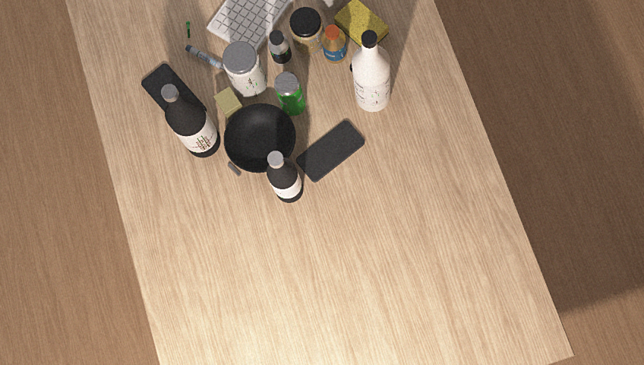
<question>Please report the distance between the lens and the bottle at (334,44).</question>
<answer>Around 1.8 m.</answer>
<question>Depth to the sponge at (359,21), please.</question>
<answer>It's 1.9 m away.</answer>
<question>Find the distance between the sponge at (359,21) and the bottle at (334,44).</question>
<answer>My estimate is 0.1 m.</answer>
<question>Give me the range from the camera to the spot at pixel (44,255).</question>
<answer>Close to 2.5 m.</answer>
